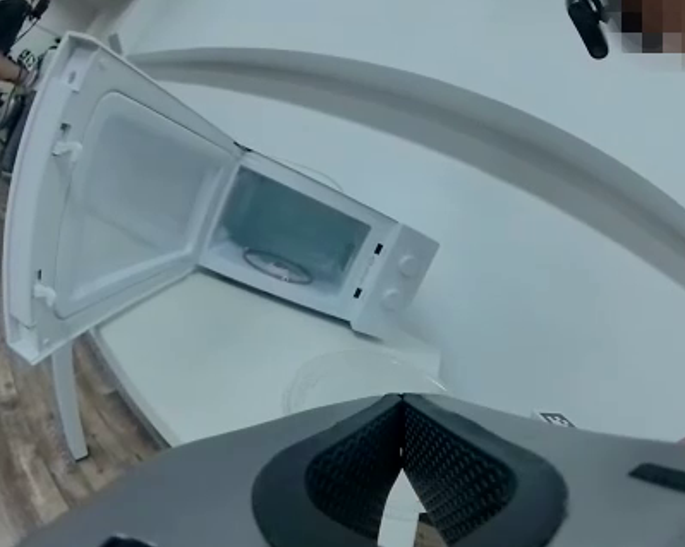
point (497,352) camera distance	0.711 meters.
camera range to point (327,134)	0.956 meters.
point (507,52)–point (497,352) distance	0.963 meters.
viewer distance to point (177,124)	0.248 meters.
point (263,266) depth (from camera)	0.597 meters.
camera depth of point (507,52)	0.529 meters.
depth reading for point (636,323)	0.502 meters.
